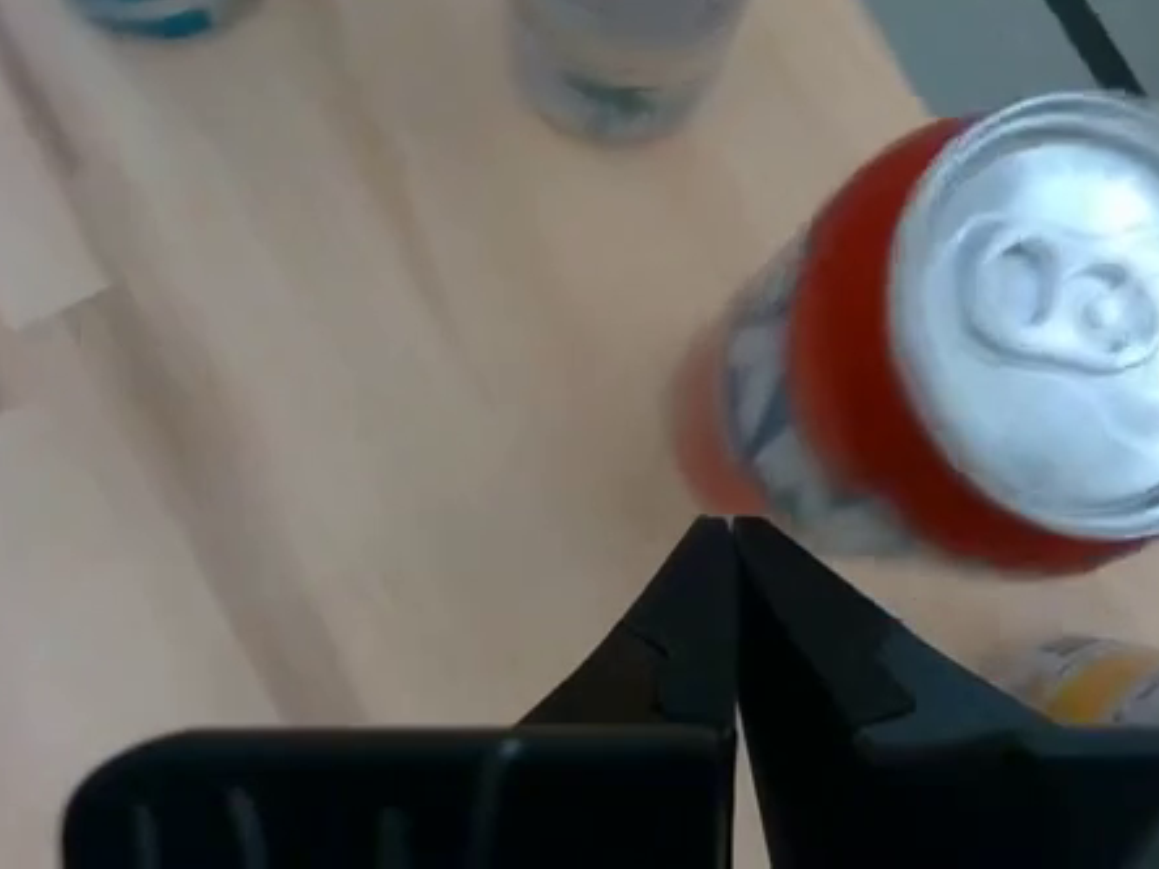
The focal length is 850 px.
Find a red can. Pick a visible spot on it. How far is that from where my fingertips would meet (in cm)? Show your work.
Where the fingertips would meet: pixel (739, 549), depth ≈ 10.9 cm
Red can: pixel (993, 382), depth ≈ 9.8 cm
Ahead = object depth - fingertip depth = 9.8 - 10.9 = -1.1 cm
Right of the fingertips ≈ 2.8 cm
Down from the fingertips ≈ -2.1 cm
Distance = sqrt(ahead^2 + right^2 + down^2) = sqrt((-1.1)^2 + 2.8^2 + (-2.1)^2) = 3.7 cm
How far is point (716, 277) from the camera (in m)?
0.219
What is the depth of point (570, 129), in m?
0.213
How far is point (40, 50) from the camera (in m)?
0.341
